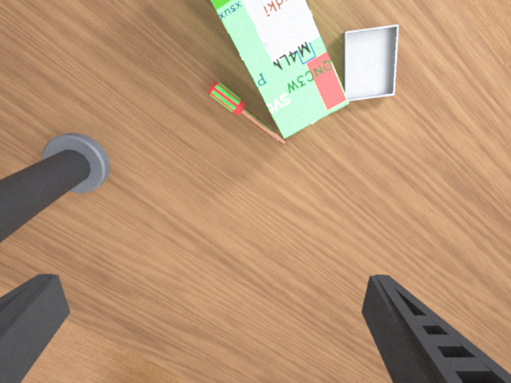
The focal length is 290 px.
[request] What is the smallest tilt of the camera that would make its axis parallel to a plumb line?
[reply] 23 degrees
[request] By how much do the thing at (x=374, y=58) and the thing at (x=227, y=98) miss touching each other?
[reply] 4 inches
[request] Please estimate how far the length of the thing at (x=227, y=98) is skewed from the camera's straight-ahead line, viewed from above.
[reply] 51 degrees
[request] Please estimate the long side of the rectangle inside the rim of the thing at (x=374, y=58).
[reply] 3 inches
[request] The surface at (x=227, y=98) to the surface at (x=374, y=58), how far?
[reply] 8 inches
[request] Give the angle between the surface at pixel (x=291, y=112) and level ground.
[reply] 0 degrees
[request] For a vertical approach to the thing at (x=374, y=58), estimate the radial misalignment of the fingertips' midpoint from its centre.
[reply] 7 inches
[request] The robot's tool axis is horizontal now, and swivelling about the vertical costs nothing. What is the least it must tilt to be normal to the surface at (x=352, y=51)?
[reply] 90 degrees
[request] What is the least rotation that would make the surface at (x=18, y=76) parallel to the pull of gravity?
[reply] 90 degrees
